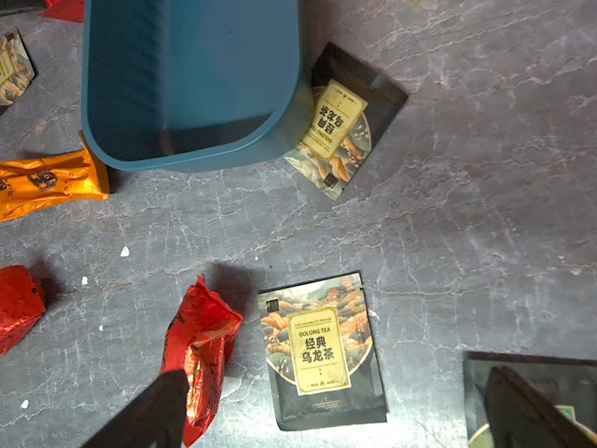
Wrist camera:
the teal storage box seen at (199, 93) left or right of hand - Left.
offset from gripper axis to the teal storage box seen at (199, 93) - Left 4.6 inches, up 1.5 inches.
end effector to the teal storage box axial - 9.1 inches.
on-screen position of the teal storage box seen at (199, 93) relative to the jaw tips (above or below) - Above.
